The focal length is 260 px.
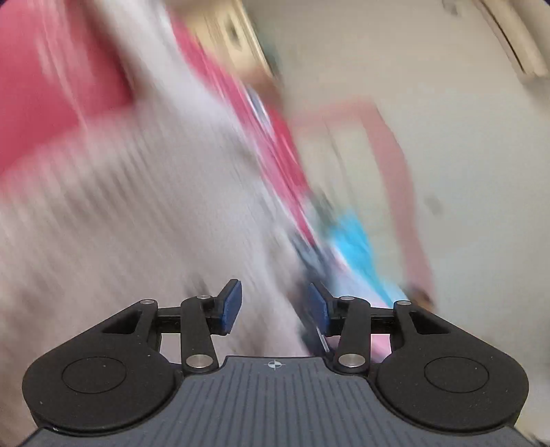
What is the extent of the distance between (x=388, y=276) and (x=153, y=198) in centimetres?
131.5

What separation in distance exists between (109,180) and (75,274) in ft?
0.25

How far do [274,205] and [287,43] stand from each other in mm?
1293

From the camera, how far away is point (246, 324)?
273 millimetres

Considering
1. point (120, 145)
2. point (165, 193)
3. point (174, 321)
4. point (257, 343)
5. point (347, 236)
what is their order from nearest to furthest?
point (174, 321)
point (120, 145)
point (165, 193)
point (257, 343)
point (347, 236)

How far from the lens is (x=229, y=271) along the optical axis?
0.899 feet

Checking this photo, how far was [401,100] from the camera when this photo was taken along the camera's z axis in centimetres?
117.2

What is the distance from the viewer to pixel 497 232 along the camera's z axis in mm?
1130

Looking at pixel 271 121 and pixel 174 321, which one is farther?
pixel 271 121

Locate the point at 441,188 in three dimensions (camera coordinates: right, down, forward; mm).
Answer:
(916, -210, 1202)

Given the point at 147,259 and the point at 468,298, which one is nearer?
the point at 147,259

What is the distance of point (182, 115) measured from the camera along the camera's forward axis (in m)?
0.26

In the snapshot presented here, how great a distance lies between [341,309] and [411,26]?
176.8cm

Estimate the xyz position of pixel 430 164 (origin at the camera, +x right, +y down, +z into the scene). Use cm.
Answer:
(84.1, -34.0, 119.9)

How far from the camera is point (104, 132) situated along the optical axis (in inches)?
6.22

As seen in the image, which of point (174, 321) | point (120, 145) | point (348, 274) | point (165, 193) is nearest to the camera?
point (174, 321)

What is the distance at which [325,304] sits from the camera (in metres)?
0.10

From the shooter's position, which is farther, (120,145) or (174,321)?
(120,145)

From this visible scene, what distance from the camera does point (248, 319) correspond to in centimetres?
27.8

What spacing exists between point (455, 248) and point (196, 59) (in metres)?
1.52

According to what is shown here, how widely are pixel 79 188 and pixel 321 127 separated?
48.37 inches

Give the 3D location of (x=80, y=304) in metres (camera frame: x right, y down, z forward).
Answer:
(-0.115, 0.046, 0.113)

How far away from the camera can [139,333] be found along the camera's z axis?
0.07m
